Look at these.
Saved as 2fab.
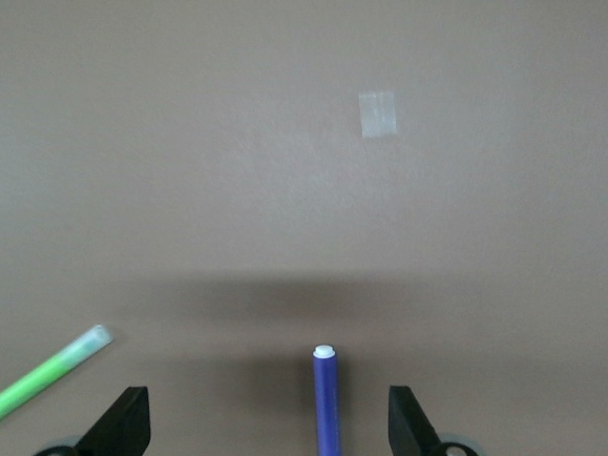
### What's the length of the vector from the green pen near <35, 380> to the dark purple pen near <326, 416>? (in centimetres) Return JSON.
{"result_cm": 21.4}

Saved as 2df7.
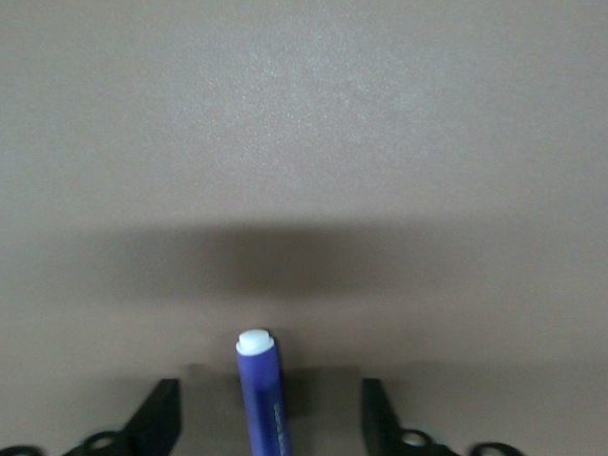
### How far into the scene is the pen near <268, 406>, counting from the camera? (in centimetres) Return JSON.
{"result_cm": 15.5}

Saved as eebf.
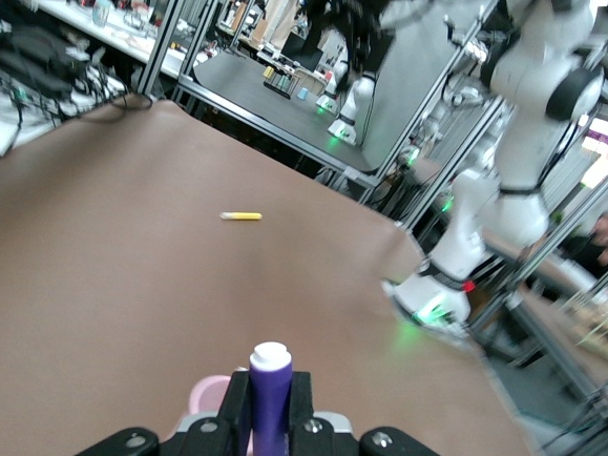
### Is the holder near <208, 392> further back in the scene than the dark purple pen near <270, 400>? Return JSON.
{"result": true}

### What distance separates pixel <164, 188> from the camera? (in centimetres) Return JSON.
{"result_cm": 98.4}

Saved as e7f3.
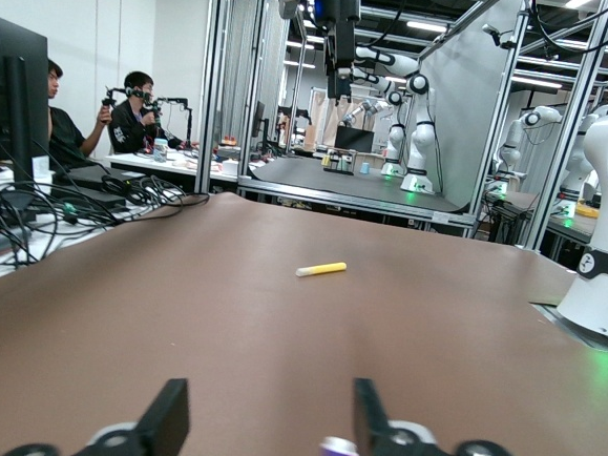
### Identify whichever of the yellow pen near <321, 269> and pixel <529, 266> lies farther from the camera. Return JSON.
{"result": "pixel <529, 266>"}

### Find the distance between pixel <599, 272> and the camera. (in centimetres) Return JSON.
{"result_cm": 73.8}

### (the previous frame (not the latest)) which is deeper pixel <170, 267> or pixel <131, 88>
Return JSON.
{"result": "pixel <131, 88>"}

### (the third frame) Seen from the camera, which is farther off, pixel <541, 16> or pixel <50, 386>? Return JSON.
{"result": "pixel <541, 16>"}

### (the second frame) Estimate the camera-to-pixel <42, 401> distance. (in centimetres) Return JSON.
{"result_cm": 16.5}

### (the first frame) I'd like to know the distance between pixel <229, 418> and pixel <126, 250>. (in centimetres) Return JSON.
{"result_cm": 14.4}

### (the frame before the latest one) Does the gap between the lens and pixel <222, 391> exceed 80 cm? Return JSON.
{"result": false}

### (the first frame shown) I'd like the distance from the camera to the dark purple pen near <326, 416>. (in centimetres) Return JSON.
{"result_cm": 27.9}

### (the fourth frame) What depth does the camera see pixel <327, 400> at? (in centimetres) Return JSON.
{"result_cm": 43.7}

